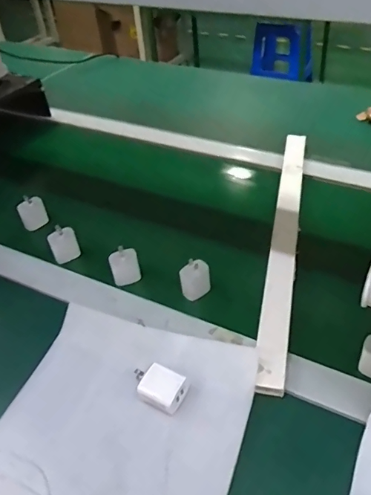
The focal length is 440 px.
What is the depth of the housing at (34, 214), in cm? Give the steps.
Edges: (25, 196), (39, 229)
Real span ≈ 6.6 cm
Span in pixels = √((39 - 25)² + (229 - 196)²) = 36 px
Depth = focal length · real span / span in pixels = 440 · 6.6 / 36 = 80.7 cm
